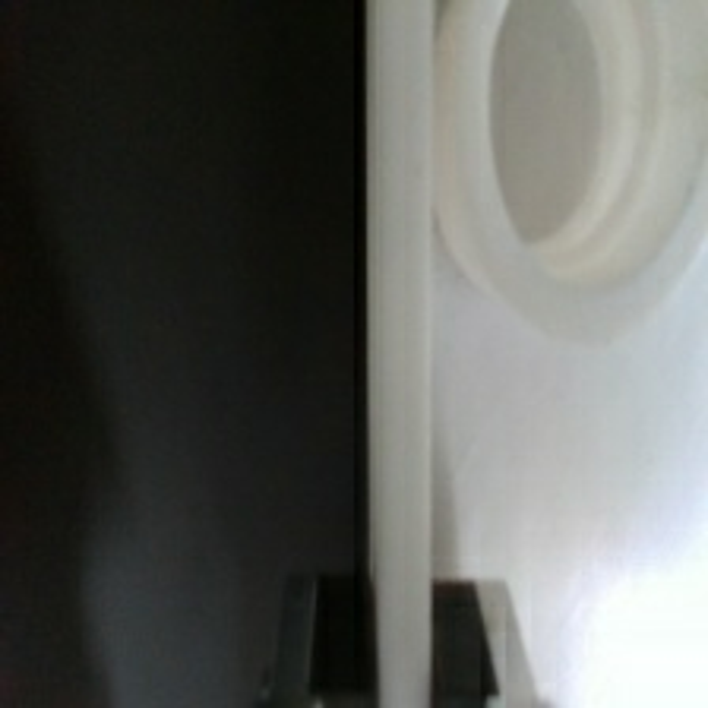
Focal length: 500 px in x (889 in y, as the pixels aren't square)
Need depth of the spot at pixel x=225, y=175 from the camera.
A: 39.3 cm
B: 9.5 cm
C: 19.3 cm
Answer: B: 9.5 cm
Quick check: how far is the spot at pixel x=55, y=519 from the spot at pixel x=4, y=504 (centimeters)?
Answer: 1.0 cm.
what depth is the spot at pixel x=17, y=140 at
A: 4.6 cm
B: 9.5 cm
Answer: B: 9.5 cm
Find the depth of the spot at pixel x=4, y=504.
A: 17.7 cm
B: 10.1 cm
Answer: B: 10.1 cm
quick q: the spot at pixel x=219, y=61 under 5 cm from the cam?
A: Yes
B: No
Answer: B: No
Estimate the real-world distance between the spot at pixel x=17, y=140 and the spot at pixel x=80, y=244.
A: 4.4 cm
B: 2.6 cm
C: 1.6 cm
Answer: C: 1.6 cm
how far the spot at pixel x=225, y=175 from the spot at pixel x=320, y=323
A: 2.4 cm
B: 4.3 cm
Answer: A: 2.4 cm
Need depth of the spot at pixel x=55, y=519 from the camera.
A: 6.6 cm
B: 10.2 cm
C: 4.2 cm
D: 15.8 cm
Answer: B: 10.2 cm
